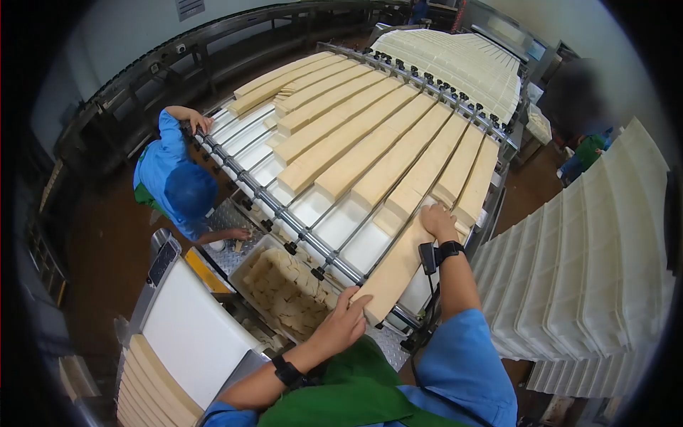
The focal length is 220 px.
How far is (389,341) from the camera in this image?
1270mm

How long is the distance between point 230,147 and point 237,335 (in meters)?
0.620

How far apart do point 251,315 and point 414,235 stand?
1.222 meters

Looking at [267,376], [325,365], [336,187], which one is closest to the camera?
[267,376]

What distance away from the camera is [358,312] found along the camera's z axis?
0.375 metres

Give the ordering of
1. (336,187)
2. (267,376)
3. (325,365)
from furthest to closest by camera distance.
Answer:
(336,187) > (325,365) > (267,376)

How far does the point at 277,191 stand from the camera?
62.7 cm

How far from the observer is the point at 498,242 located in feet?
3.579

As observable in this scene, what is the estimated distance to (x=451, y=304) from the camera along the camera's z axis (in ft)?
1.214

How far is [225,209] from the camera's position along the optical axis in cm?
136.1

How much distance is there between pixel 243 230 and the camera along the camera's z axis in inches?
48.54

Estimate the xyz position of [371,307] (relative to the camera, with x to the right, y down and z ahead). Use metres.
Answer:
(0.043, 0.167, 0.398)

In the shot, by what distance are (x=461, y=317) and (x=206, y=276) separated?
160.5 centimetres

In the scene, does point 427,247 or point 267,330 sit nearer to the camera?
point 427,247

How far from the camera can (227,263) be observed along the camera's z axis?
1.364 meters

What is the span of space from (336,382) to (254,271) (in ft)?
3.758

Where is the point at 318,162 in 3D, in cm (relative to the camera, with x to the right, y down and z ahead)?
(-9.0, -17.0, 61.9)

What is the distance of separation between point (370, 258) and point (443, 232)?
19.4 centimetres

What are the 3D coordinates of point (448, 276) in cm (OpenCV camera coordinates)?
(20.0, 11.2, 40.1)

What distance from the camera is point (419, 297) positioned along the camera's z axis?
53.6 centimetres

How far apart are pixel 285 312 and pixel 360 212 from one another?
35.44 inches

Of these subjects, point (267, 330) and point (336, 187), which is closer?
point (336, 187)
